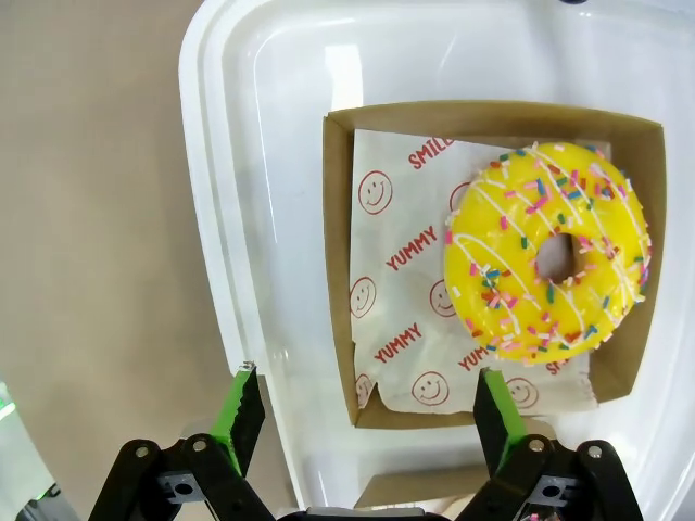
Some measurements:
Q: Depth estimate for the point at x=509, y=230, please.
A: about 13.6 cm
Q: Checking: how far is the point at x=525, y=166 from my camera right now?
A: about 13.3 cm
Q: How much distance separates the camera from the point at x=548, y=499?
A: about 8.2 cm
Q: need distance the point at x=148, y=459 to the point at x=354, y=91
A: about 15.1 cm
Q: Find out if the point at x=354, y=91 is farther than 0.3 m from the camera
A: no
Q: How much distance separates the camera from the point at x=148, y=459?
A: about 8.6 cm
